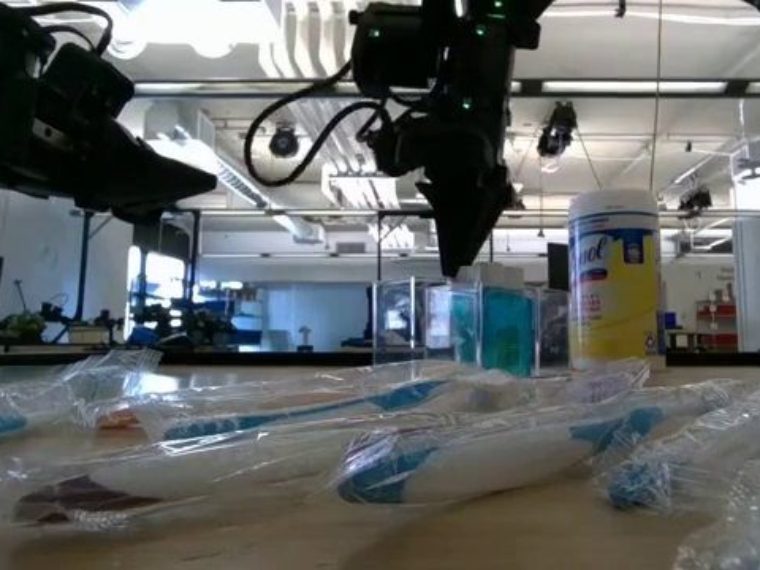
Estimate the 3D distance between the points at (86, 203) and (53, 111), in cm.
6.8
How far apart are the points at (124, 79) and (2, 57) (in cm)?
8.0
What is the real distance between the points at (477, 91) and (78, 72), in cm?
29.4
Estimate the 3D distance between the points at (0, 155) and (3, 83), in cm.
4.4
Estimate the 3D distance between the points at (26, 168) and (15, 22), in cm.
16.4
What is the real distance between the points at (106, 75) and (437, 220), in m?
0.271
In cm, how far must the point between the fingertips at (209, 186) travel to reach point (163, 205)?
4.2
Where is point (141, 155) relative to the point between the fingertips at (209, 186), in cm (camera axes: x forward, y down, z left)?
-1.9, -1.8, 4.1
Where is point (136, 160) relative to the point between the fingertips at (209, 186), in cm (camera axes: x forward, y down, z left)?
-1.6, -1.6, 4.6
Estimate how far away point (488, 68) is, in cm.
40.7
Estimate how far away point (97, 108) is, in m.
0.396
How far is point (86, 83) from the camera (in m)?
0.375
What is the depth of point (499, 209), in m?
0.459
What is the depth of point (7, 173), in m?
0.309
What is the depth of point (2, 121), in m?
0.300
